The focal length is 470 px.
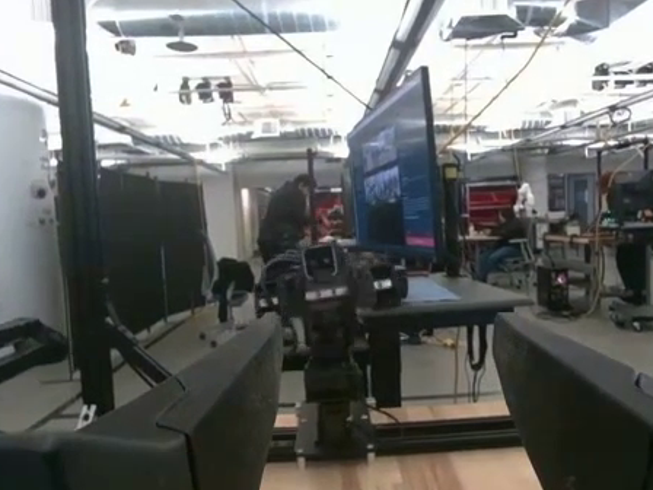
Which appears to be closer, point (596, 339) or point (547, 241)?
point (596, 339)

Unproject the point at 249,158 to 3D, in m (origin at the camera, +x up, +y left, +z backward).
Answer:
(0.914, 0.803, -5.051)

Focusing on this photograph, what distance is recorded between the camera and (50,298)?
13.455 feet

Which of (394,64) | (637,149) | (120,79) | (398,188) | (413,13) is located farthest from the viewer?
(637,149)

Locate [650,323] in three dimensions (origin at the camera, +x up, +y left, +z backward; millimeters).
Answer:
(-780, -3246, -4568)

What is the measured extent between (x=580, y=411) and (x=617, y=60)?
6073 mm

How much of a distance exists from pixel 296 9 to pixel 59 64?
3.208 metres

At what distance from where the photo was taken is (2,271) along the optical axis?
12.518 feet

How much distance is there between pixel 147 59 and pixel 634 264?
5.243 metres

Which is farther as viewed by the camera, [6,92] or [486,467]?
[6,92]

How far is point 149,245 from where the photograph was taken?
475.5cm

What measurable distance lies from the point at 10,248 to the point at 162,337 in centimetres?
159.2

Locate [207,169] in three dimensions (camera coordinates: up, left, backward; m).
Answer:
(0.799, 1.262, -5.113)

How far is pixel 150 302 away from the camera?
471.9 cm

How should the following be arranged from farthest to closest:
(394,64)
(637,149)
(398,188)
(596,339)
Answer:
(637,149) → (596,339) → (394,64) → (398,188)

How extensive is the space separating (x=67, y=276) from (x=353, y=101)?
4.514 meters

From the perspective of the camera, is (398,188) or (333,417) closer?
(333,417)

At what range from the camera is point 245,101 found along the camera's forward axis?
4.829 metres

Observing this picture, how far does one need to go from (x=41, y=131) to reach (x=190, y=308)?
2.158 meters

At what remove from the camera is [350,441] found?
0.735m

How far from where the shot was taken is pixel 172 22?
345.9 centimetres

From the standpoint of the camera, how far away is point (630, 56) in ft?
15.983

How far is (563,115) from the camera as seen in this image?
519.1 centimetres
